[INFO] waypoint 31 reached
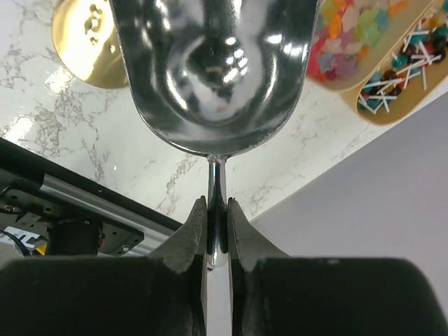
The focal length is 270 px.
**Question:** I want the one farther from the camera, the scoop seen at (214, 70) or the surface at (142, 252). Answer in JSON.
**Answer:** {"result": "surface at (142, 252)"}

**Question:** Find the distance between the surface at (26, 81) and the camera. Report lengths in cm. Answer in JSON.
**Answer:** {"result_cm": 24.9}

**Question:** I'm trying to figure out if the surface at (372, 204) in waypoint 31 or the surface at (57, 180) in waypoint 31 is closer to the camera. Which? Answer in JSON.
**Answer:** {"result": "surface at (57, 180) in waypoint 31"}

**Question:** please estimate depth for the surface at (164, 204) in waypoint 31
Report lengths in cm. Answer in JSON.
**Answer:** {"result_cm": 41.4}

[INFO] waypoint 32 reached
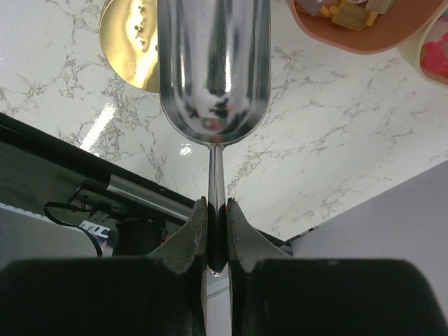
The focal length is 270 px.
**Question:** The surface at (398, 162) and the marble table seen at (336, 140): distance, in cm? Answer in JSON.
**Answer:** {"result_cm": 10.2}

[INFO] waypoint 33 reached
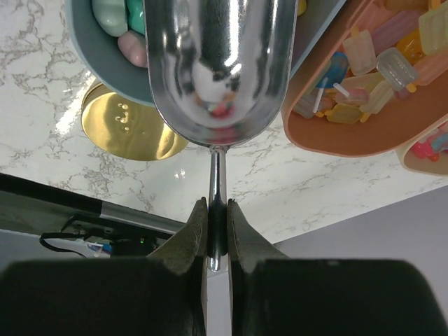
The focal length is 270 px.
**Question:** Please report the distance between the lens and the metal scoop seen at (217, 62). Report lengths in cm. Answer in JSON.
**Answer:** {"result_cm": 10.6}

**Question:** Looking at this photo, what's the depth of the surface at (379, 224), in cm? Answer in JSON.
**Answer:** {"result_cm": 45.1}

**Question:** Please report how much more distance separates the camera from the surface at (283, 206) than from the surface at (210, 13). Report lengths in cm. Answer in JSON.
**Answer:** {"result_cm": 27.9}

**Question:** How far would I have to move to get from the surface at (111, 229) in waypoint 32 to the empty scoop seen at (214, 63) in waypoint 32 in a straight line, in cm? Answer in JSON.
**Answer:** {"result_cm": 36.6}

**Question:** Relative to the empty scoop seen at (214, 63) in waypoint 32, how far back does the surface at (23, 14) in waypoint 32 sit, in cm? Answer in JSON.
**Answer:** {"result_cm": 8.3}

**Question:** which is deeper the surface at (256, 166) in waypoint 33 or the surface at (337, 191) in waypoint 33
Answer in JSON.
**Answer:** {"result": "surface at (337, 191) in waypoint 33"}

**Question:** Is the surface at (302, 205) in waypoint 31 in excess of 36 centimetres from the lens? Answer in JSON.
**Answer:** {"result": true}

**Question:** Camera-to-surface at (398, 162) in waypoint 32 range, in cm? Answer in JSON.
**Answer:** {"result_cm": 34.4}

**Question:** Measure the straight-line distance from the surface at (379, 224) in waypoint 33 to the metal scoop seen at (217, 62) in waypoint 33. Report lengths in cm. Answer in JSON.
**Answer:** {"result_cm": 45.5}

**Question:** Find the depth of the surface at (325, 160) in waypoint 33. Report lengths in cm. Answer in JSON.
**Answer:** {"result_cm": 28.5}

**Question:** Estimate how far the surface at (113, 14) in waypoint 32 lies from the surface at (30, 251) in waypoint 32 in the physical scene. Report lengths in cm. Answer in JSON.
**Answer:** {"result_cm": 43.9}

